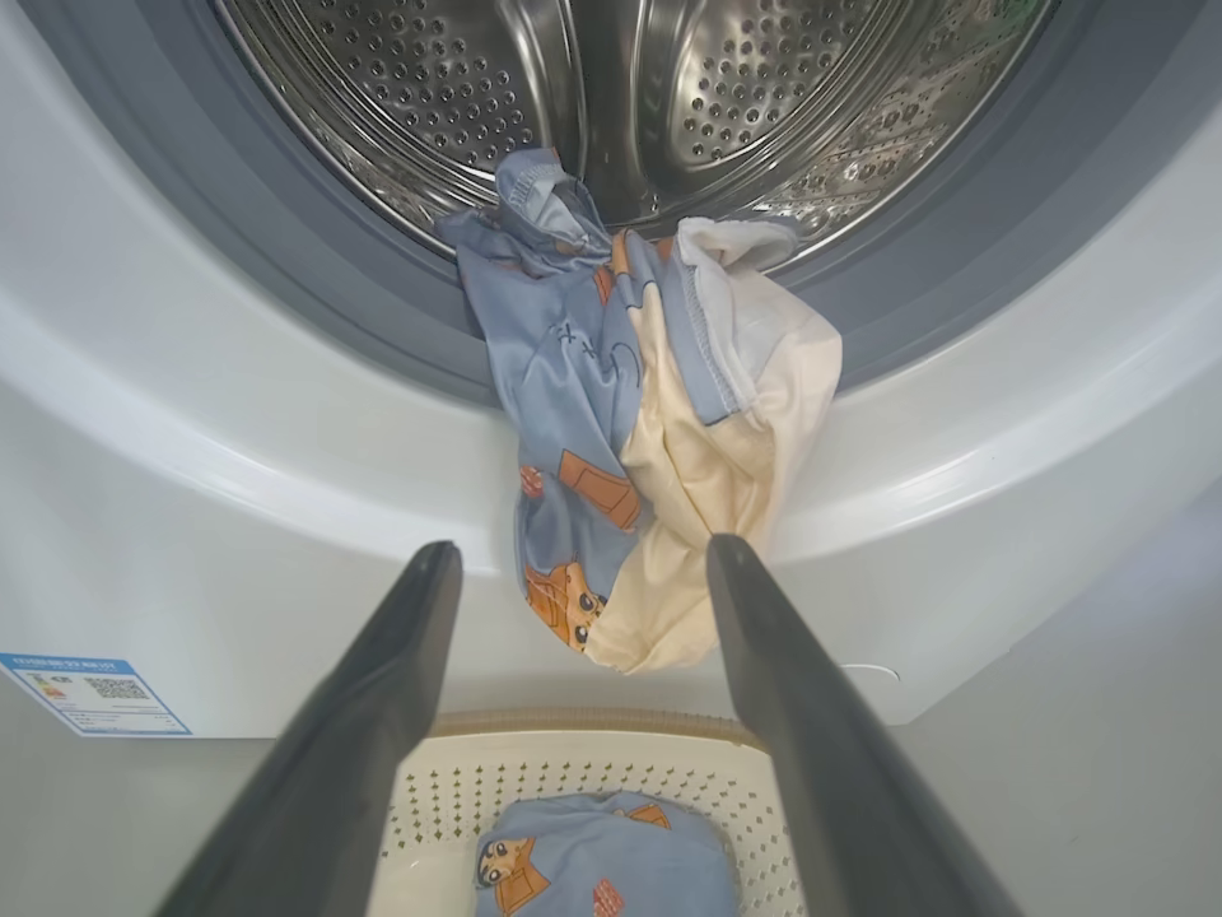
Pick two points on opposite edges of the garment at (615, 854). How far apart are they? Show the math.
True span ≈ 14.1 cm
Endpoints: (479, 854), (724, 854)
Span in the image = 724 - 479 = 245 px
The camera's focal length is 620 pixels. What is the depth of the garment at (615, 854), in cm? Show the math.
Depth = focal length · true span / span in the image = 620 · 14.1 / 245 = 35.7 cm
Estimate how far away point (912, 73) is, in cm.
44.2
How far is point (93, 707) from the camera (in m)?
0.330
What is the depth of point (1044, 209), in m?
0.194
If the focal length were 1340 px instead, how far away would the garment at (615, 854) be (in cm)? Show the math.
Depth = focal length · true span / span in the image = 1340 · 14.1 / 245 = 77.1 cm
